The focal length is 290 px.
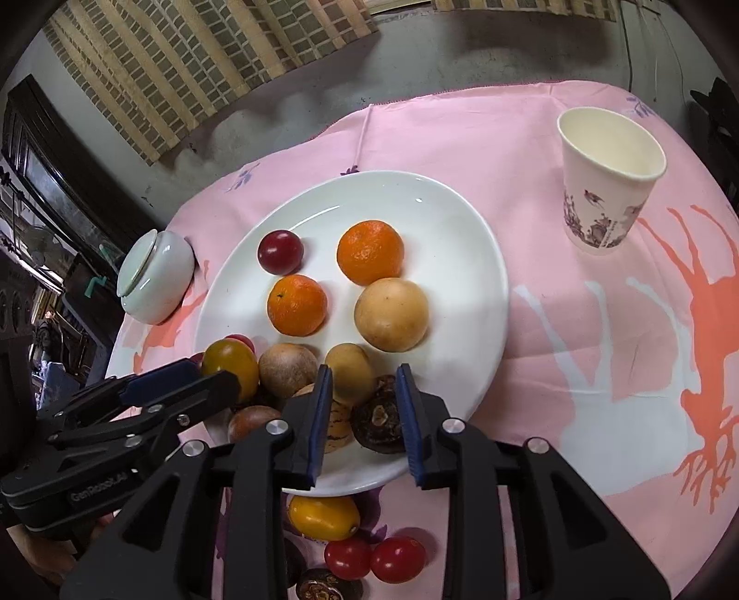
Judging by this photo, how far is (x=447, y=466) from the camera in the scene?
0.066 m

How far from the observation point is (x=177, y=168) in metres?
0.874

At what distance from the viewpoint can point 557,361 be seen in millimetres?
135

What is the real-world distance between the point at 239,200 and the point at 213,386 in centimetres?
31.6

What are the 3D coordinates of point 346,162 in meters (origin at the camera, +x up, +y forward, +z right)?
(0.160, 0.297, -0.023)

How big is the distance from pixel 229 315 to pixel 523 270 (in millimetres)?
252

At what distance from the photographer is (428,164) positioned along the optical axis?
241 millimetres

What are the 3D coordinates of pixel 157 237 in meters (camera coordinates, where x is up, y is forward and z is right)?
(0.087, 0.301, -0.283)

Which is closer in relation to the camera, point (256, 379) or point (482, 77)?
point (256, 379)

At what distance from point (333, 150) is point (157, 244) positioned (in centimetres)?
26.5

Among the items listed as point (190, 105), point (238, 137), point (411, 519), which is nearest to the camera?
point (411, 519)

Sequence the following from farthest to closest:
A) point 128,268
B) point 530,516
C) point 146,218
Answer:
point 146,218 > point 128,268 > point 530,516

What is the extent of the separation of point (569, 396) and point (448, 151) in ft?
0.762

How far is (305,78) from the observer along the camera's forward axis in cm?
61.4

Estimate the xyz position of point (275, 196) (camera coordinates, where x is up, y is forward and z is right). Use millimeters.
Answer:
(128, 318, -111)

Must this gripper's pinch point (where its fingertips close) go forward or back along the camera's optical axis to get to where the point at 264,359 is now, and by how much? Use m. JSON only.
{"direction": "forward", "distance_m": 0.046}

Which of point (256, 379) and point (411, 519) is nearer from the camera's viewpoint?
point (411, 519)

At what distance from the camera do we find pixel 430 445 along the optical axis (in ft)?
0.239

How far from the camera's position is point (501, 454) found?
0.068m

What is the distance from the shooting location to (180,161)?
2.781 ft

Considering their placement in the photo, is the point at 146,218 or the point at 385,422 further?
the point at 146,218

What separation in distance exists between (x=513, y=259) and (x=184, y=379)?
0.236 metres

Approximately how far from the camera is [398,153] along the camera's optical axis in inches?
10.43

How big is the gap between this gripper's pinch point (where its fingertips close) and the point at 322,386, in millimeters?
33

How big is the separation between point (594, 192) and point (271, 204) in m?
0.317

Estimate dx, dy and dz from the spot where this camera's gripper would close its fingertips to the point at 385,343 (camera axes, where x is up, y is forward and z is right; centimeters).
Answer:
(1.3, 3.3, 1.0)

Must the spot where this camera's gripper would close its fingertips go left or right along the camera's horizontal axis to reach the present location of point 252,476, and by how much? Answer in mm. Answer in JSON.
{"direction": "left", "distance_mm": 29}
